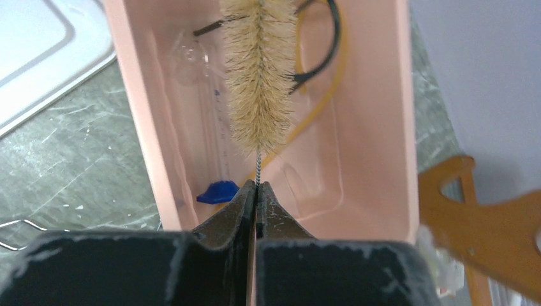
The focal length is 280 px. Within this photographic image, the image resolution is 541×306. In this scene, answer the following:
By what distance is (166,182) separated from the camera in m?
0.18

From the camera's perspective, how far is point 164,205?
0.590 feet

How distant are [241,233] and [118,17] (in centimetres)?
14.8

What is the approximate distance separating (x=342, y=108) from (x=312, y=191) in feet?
0.41

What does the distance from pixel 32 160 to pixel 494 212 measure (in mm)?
497

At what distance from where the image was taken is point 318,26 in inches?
12.03

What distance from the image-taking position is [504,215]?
29.8 cm

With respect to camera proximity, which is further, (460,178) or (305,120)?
(460,178)

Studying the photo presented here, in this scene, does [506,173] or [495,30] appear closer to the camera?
[495,30]

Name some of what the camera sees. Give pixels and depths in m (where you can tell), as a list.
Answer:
- brush [258,76]: 0.126 m
- bin [376,127]: 0.263 m
- black wire ring stand [334,38]

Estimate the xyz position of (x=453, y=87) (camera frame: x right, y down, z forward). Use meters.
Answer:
(0.273, -0.101, 0.406)

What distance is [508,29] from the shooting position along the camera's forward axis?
1.009ft

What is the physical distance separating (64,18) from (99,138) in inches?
4.57

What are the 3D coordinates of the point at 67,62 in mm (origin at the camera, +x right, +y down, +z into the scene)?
(-192, -88, 258)

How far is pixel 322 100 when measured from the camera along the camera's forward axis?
335mm

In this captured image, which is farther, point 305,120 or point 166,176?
point 305,120

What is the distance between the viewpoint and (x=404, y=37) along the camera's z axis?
218 millimetres

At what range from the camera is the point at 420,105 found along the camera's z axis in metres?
0.42
